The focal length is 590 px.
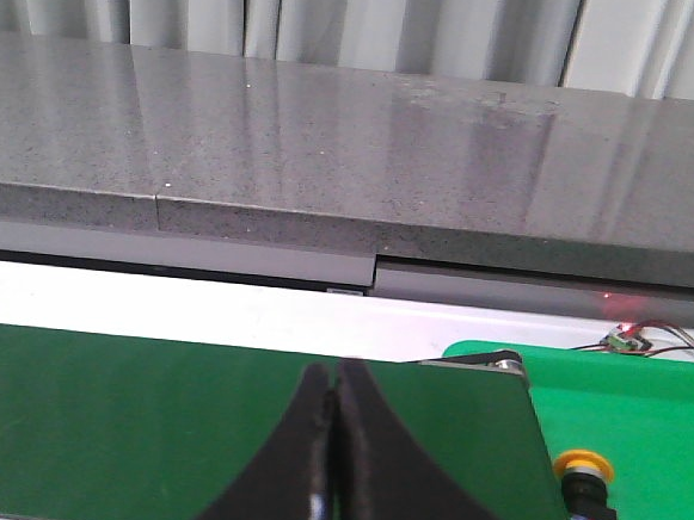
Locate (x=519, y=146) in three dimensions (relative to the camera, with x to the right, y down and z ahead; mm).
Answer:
(234, -155, 806)

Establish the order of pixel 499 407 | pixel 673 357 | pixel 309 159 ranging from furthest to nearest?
pixel 309 159, pixel 673 357, pixel 499 407

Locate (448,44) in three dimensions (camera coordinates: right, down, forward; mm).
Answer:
(189, -402, 1098)

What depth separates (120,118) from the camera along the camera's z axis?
746 millimetres

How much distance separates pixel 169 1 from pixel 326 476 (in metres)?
1.167

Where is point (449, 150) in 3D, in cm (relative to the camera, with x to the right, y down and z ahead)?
(13.3, -14.1, 76.2)

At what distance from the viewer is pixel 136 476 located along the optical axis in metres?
0.333

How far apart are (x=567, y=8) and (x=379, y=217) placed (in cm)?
71.4

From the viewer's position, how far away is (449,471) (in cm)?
35.7

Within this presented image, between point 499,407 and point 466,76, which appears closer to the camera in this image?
point 499,407

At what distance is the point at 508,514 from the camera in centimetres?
33.6

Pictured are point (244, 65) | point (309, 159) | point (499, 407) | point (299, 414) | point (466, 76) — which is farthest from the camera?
point (466, 76)

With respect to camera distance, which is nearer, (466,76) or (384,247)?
(384,247)

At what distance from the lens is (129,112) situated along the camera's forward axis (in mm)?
767

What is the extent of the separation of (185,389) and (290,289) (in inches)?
9.95

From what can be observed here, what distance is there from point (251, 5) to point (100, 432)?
0.893 m

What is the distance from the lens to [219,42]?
108.0 centimetres

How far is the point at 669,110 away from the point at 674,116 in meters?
0.035

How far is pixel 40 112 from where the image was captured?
73.4 cm

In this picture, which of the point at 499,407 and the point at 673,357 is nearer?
the point at 499,407

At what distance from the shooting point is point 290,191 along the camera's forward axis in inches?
24.12

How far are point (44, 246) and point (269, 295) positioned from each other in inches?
9.61

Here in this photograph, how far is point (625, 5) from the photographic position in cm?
102.8
